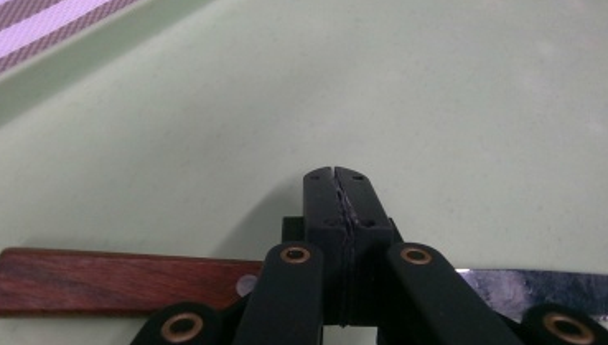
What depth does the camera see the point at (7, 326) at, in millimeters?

It's about 91 mm away.

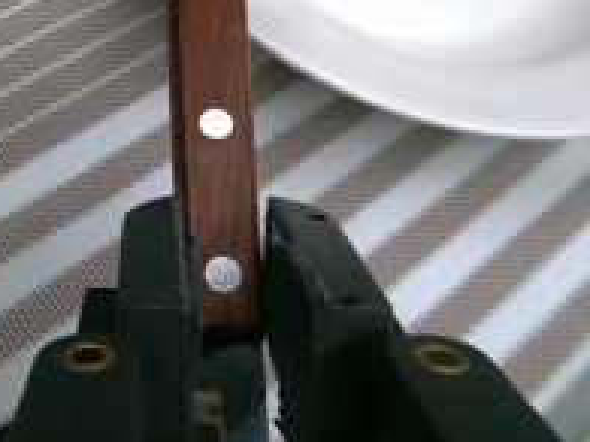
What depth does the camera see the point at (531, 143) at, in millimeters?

It's about 233 mm away.

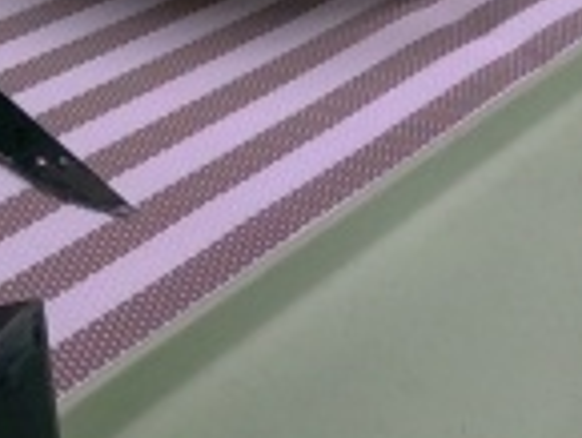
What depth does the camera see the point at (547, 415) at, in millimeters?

It's about 178 mm away.

